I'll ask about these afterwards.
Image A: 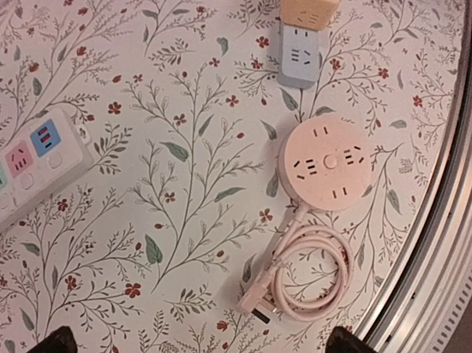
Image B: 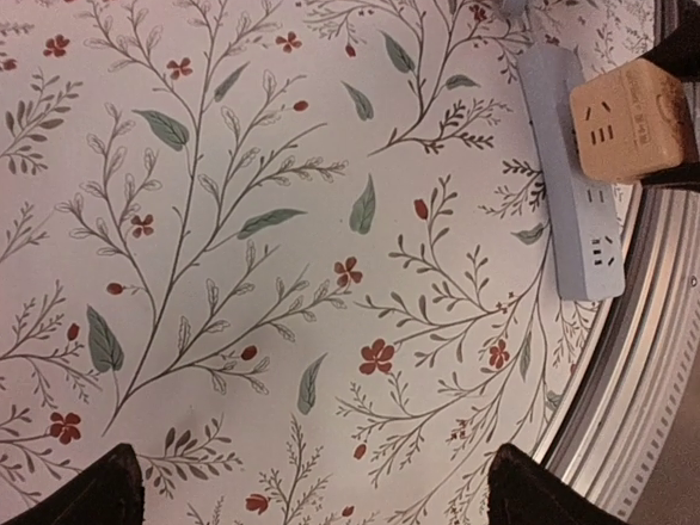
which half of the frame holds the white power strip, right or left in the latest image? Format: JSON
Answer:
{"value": "right"}
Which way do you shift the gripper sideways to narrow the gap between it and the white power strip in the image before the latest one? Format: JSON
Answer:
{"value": "left"}
